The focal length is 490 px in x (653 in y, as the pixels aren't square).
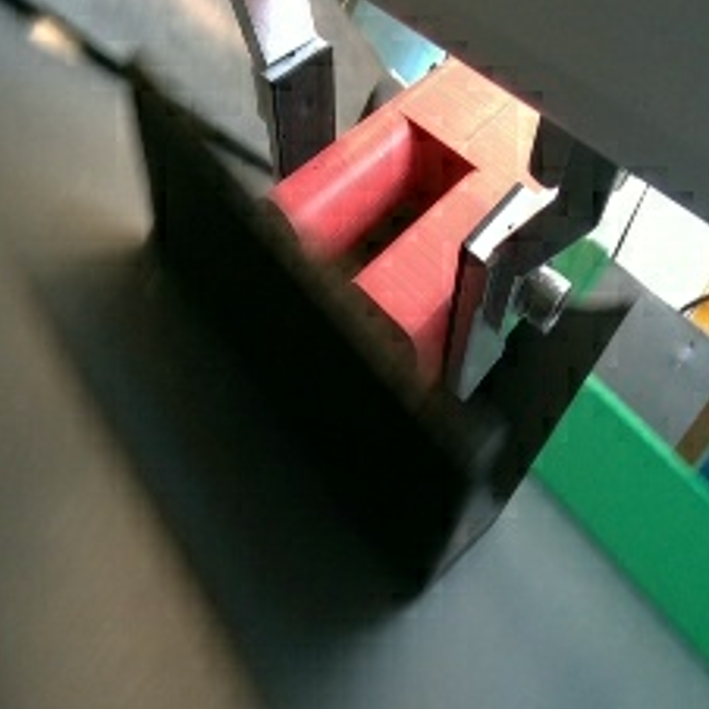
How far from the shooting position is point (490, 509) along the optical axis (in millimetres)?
163

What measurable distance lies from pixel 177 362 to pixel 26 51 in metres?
0.18

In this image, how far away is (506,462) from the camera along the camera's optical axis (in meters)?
0.17

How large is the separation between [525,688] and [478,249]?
0.08 meters

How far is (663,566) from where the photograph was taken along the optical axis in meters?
0.24

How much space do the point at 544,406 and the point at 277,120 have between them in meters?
0.11

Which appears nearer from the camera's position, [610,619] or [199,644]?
[199,644]

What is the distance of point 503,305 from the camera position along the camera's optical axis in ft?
0.36

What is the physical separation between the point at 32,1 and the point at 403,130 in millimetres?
222

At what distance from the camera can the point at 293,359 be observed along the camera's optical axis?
0.372 ft

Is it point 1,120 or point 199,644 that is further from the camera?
point 1,120

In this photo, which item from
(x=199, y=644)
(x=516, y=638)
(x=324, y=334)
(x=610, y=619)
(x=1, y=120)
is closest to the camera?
(x=199, y=644)

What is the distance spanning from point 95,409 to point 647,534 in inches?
10.02

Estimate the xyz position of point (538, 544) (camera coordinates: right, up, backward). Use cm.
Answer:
(7.3, -5.7, -19.3)

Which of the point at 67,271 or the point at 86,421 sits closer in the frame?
the point at 86,421

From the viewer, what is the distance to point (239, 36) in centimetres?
40.1

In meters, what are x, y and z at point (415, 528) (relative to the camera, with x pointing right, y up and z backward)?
(0.013, -0.027, -0.100)

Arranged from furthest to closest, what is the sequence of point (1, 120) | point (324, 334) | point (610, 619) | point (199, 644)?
point (610, 619) > point (1, 120) > point (324, 334) > point (199, 644)

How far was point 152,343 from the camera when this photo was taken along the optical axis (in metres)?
0.12

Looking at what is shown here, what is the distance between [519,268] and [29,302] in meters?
0.10

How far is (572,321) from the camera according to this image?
0.16 m

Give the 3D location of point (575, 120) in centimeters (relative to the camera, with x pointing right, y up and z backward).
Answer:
(2.9, 2.3, -6.4)

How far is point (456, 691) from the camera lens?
0.319ft
